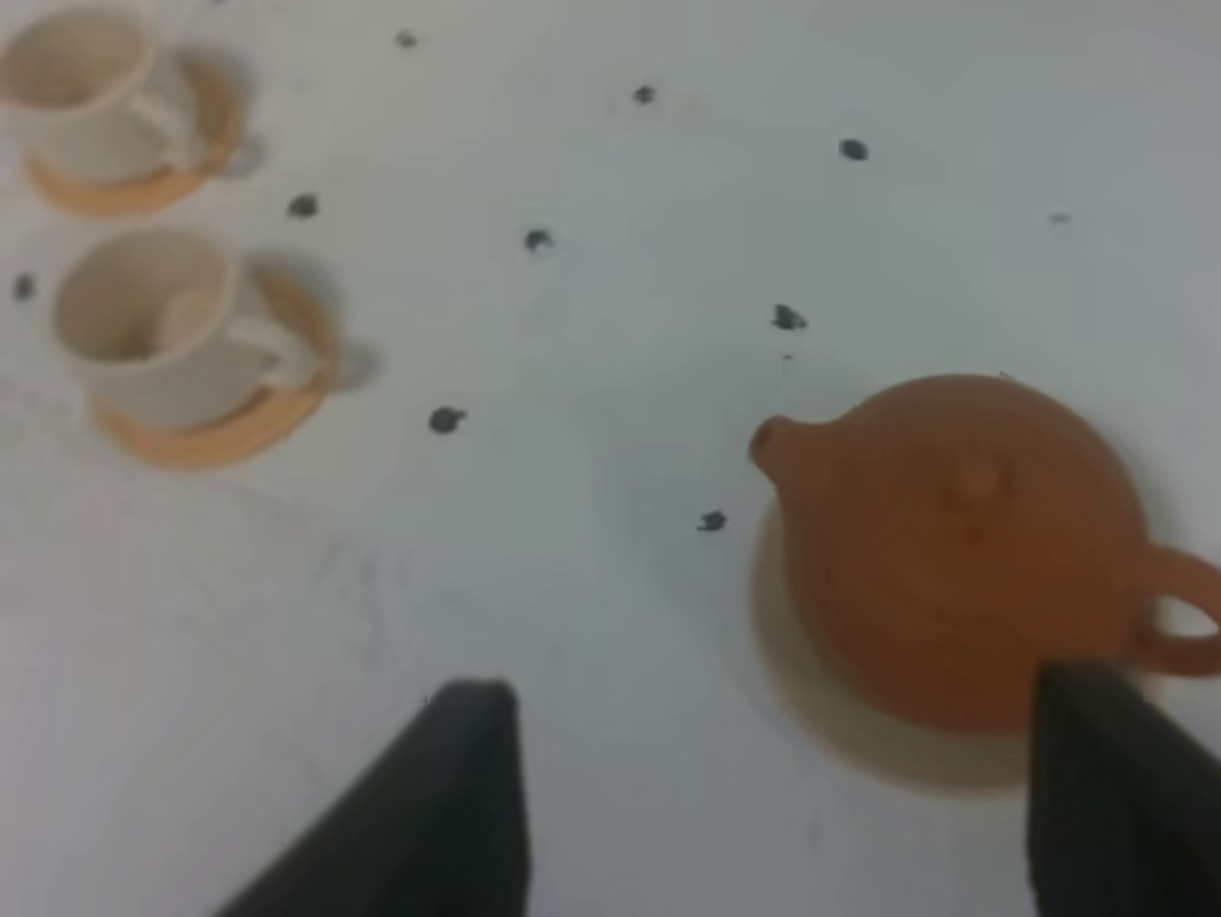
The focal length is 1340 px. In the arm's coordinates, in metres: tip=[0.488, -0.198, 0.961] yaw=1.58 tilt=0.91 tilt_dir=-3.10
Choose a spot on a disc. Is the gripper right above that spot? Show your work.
Disc: pixel (884, 743)
Where the gripper would land: below the image
Gap right in the image ≈ 0.031 m
Gap up in the image ≈ 0.059 m
Image right, in the arm's axes = (cos(yaw), sin(yaw)) = (cos(1.58), sin(1.58)) = (-0.009, 1.000)
Image up, in the arm's axes = (-sin(yaw), cos(yaw)) = (-1.000, -0.009)
Move = gap right * image right + gap up * image up = 0.031 * (-0.009, 1.000) + 0.059 * (-1.000, -0.009) = (-0.059, 0.030) m
New position = tip + move = (0.488, -0.198) + (-0.059, 0.030) = (0.429, -0.168) m
Distance to move = sqrt((-0.059)^2 + 0.030^2) = 0.066 m
Lined up (within 0.02 m)? 0.066 >= 0.02, so no
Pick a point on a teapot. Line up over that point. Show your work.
Teapot: pixel (958, 551)
Where the gripper would land: below the image
Gap right in the image ≈ 0.044 m
Gap up in the image ≈ 0.084 m
Image right, in the arm's axes = (cos(yaw), sin(yaw)) = (cos(1.58), sin(1.58)) = (-0.009, 1.000)
Image up, in the arm's axes = (-sin(yaw), cos(yaw)) = (-1.000, -0.009)
Move = gap right * image right + gap up * image up = 0.044 * (-0.009, 1.000) + 0.084 * (-1.000, -0.009) = (-0.084, 0.043) m
New position = tip + move = (0.488, -0.198) + (-0.084, 0.043) = (0.404, -0.155) m
Distance to move = sqrt((-0.084)^2 + 0.043^2) = 0.094 m
Lined up already (within 0.02 m)? 0.094 >= 0.02, so no
